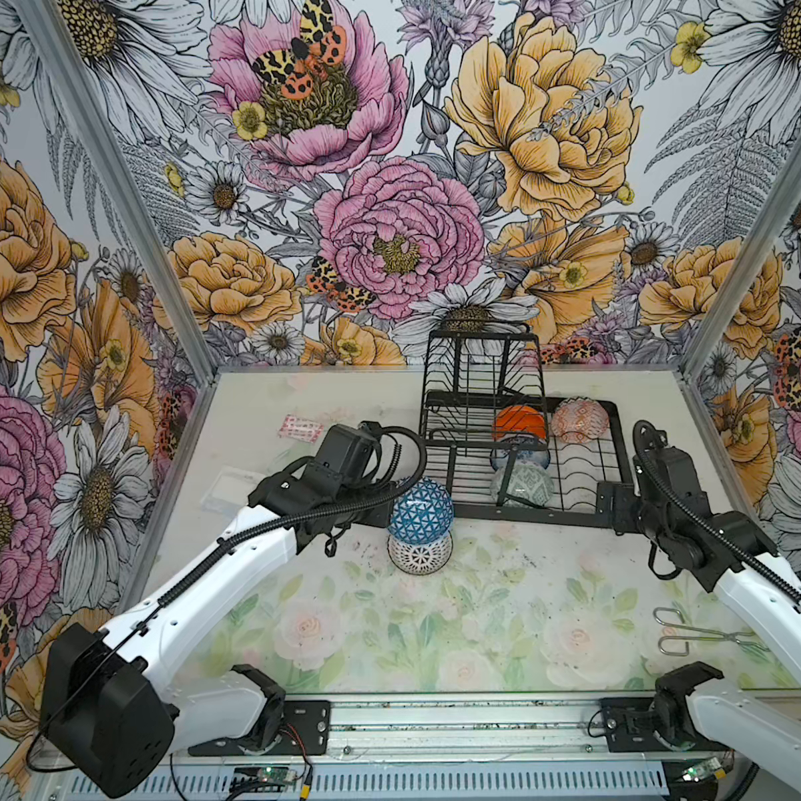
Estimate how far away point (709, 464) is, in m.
1.077
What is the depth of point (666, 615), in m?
0.863
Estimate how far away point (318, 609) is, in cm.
87.3
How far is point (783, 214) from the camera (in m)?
0.944
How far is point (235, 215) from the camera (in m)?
0.976
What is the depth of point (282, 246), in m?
1.032
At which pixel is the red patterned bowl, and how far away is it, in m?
(578, 418), 1.098 m
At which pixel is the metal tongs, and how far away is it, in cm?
(655, 610), 86.8 cm
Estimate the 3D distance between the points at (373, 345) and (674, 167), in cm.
71.4
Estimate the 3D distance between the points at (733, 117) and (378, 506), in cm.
87.2
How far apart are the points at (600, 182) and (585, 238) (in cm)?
11.2
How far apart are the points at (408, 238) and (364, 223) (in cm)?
9.1
